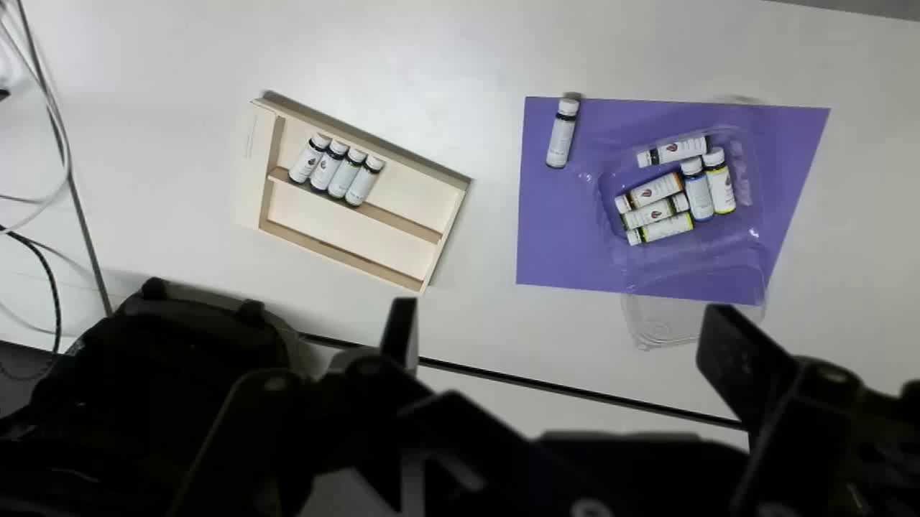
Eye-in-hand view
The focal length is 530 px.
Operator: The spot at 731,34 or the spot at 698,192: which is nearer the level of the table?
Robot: spot at 731,34
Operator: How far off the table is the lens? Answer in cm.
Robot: 63.0
